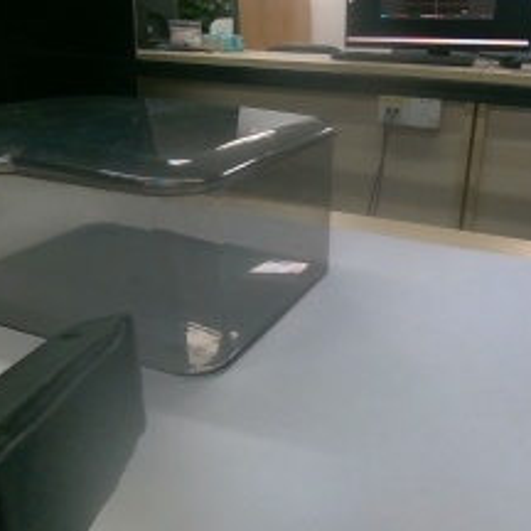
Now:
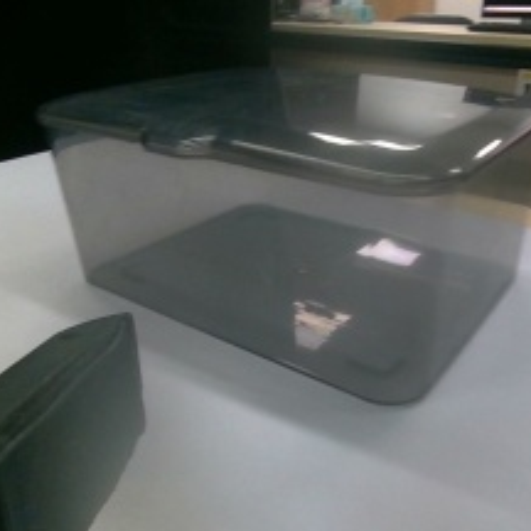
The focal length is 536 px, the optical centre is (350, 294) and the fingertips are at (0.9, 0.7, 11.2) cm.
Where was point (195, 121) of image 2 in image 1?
[2, 143]
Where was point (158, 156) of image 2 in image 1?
out of view
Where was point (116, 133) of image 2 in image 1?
out of view
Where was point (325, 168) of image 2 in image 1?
[108, 177]
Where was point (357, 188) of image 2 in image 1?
[139, 191]
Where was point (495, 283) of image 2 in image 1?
[304, 275]
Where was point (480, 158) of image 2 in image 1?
[252, 164]
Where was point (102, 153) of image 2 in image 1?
out of view
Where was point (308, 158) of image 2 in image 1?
[94, 169]
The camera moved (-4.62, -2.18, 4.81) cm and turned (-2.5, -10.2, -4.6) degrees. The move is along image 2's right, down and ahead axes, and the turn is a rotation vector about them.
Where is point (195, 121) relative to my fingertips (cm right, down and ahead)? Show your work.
In image 1: (2, 143)
Lens distortion: small
With the camera's turn undone = (2, 143) rotated by (2.5, 10.2, 4.6) degrees = (134, 110)
Shift in x = 134 − 195 = -61 px
Pixels from centre = 134 − 350 = -216 px
Depth = (focal length × move right − pixels from centre × move ahead) ÷ shift = (536 × (-4.62) − (-216) × 4.81) ÷ (-61) = (-2476.32 − (-1038.96)) ÷ (-61) = -1437.36 ÷ (-61) = 23.6 cm
Right of the camera = (x − centre x) × depth ÷ focal length = (195 − 350) × 23.6 ÷ 536 = -6.8 cm
Down from the camera = (y − centre y) × depth ÷ focal length = (121 − 294) × 23.6 ÷ 536 = -7.6 cm
From the fingertips = (right, down, depth) − fingertips = (-6.8, -7.6, 23.6) − (0.9, 0.7, 11.2) = (-7.7, -8.3, 12.4) cm
Between the fingers? no
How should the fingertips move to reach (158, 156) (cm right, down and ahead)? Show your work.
In image 1: out of view, so can't triangulate
Depth by eye ≈ 23.6 cm
Right of the camera = (x − centre x) × depth ÷ focal length = (158 − 350) × 23.6 ÷ 536 = -8.5 cm
Down from the camera = (y − centre y) × depth ÷ focal length = (156 − 294) × 23.6 ÷ 536 = -6.1 cm
From the fingertips = (right, down, depth) − fingertips = (-8.5, -6.1, 23.6) − (0.9, 0.7, 11.2) = (-9.4, -6.8, 12.4) cm
Between the fingers? no
